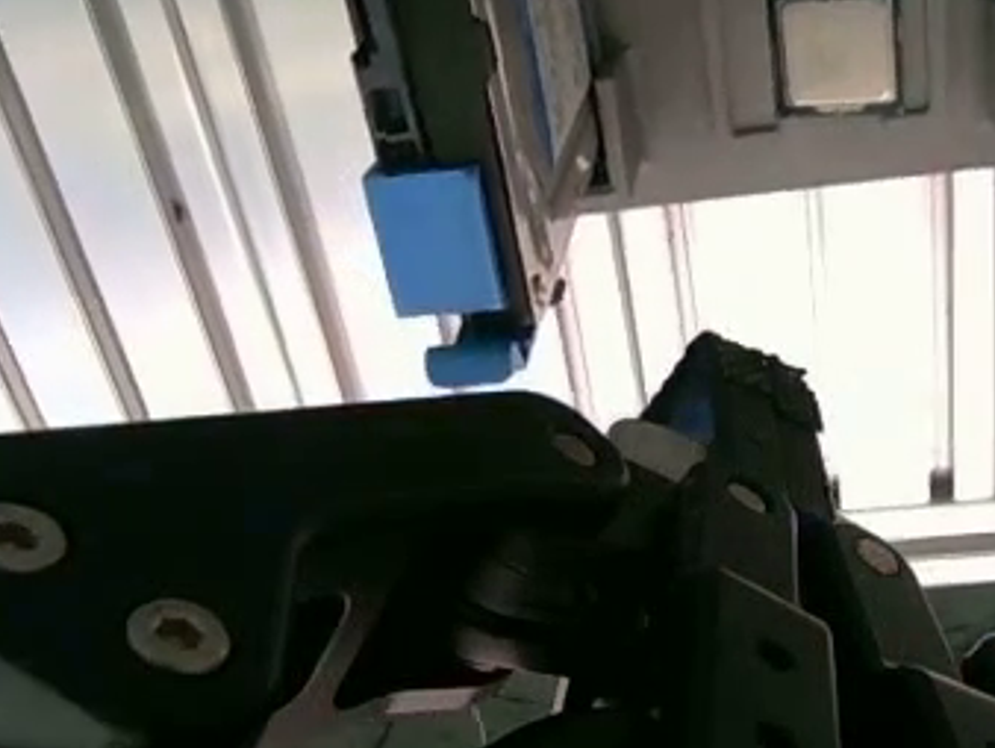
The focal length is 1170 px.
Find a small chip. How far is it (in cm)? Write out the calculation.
Pixel: (834, 27)
Edge pixels: (781, 48), (896, 48)
Size in pixels = 896 − 781 = 115 px
Real size ≈ 3.1 cm
Distance from the camera = focal length × real size / size in pixels = 1170 × 3.1 / 115 = 31.5 cm
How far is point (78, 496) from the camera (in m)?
0.078
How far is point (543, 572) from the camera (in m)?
0.108
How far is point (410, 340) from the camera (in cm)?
39.3
